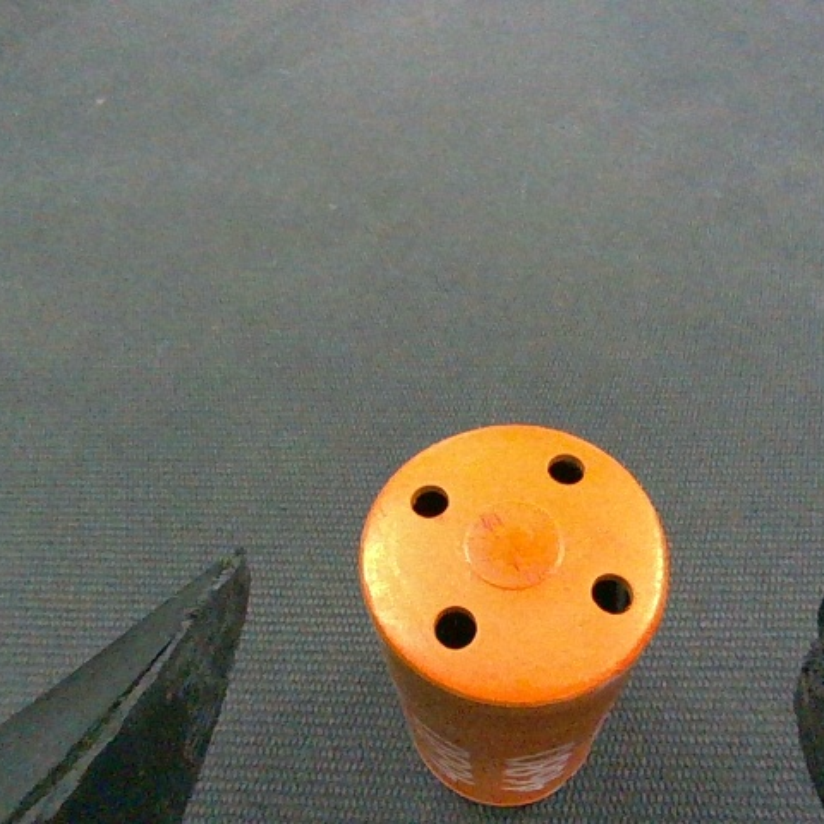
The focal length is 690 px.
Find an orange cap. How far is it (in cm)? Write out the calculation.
Location: (517, 548)
Edges: (385, 654), (667, 560)
Apparent size = √((667 - 385)² + (654 - 560)²) = 297 px
Actual size ≈ 4.2 cm
Depth = focal length · actual size / apparent size = 690 · 4.2 / 297 = 9.8 cm
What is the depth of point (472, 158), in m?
0.338
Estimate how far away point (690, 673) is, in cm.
17.0
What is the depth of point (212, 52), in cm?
44.5
